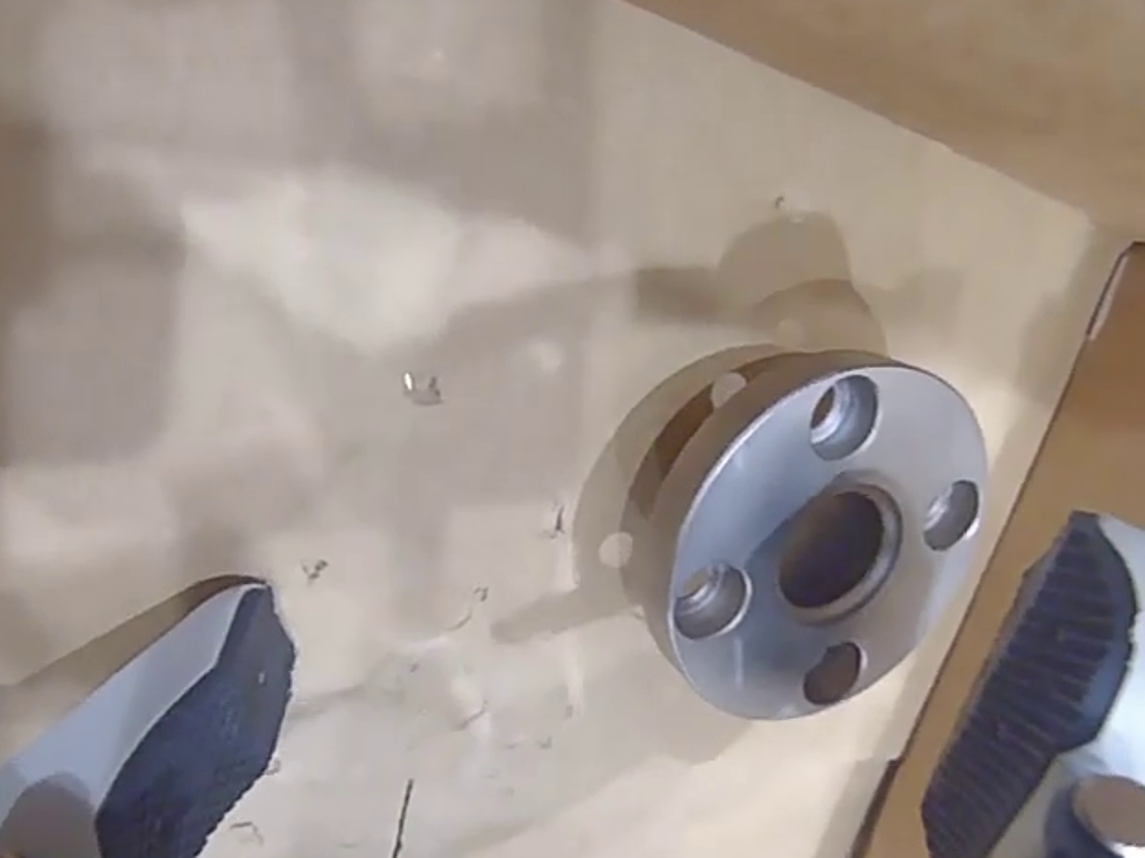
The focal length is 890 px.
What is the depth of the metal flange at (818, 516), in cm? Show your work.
True size ≈ 5.7 cm
Edge pixels: (723, 708), (895, 363)
Size in pixels = √((895 − 723)² + (708 − 363)²) = 385 px
Depth = focal length × true size ÷ size in pixels = 890 × 5.7 ÷ 385 = 13.2 cm
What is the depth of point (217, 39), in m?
0.095
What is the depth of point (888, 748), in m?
0.195
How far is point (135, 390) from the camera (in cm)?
10.5
